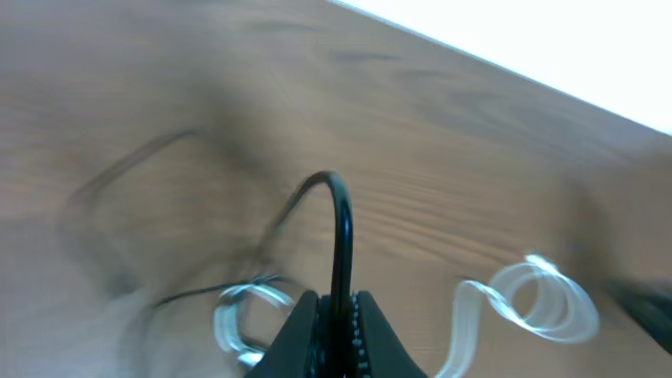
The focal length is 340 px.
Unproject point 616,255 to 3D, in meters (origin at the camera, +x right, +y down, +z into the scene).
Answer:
(0.473, 0.112, 0.573)

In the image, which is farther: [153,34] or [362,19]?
[362,19]

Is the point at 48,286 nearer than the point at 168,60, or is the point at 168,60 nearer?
the point at 48,286

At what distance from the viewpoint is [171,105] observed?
33.3 cm

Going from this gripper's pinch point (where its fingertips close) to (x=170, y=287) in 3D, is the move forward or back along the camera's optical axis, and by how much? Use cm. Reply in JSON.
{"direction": "forward", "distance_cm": 18.8}

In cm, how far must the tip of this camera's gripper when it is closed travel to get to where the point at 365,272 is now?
27.5

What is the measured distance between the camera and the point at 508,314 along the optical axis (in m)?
0.429

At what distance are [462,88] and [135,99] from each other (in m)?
0.450

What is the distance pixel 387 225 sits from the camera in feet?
1.295

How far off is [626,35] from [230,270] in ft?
2.251

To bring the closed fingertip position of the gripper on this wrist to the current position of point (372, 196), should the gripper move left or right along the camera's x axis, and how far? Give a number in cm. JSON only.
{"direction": "right", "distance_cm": 4.0}

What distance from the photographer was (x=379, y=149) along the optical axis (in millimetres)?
425

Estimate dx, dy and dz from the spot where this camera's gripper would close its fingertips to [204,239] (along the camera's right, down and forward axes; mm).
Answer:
(-120, 12, 211)

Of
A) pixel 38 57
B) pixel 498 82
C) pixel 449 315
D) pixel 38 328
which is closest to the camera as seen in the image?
pixel 38 328

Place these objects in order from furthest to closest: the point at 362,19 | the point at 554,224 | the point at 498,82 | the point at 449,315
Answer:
the point at 498,82, the point at 554,224, the point at 362,19, the point at 449,315

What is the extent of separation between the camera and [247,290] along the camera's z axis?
0.308m

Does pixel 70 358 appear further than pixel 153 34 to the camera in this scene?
No

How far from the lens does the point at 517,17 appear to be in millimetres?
503

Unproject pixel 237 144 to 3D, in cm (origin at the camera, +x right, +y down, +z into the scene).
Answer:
(-10.3, -4.6, 35.0)

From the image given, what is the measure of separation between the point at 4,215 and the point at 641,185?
972 millimetres

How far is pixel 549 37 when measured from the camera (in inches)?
21.30

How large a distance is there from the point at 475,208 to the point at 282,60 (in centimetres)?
31.5

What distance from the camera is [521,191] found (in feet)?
1.698

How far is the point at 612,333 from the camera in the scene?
1.650 ft

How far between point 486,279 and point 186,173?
373mm

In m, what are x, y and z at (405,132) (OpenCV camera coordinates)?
(0.089, -0.075, 0.454)

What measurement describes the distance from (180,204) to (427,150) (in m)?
0.312
